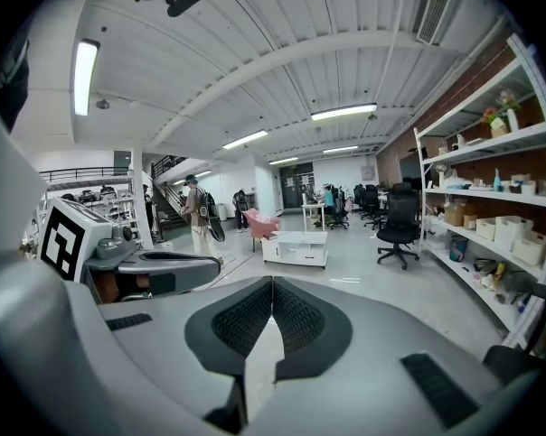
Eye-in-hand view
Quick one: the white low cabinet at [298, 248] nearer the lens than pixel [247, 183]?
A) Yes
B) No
A)
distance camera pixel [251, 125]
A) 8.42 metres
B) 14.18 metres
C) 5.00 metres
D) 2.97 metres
D)
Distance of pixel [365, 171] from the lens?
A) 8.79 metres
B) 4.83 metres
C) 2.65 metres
B)
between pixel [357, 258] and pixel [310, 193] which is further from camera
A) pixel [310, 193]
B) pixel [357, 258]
A)
